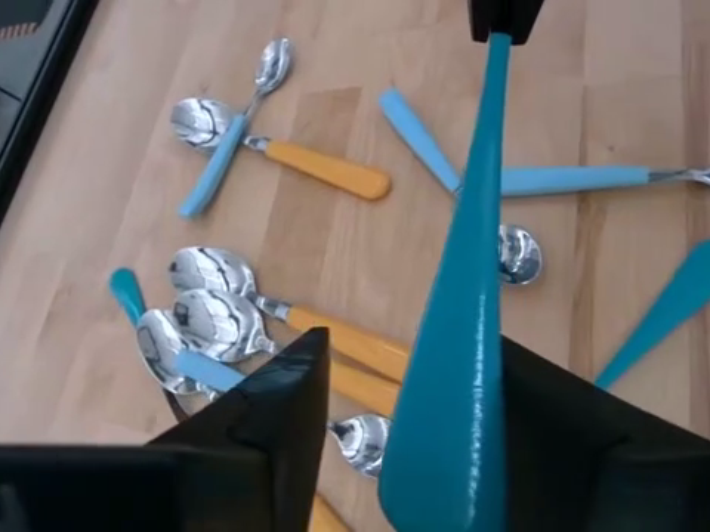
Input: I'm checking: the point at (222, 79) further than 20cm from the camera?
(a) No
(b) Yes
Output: b
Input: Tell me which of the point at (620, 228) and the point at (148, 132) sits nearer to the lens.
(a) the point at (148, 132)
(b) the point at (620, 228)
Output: b
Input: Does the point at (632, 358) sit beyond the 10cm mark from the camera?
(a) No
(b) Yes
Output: b
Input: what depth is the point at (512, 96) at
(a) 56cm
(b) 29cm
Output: b
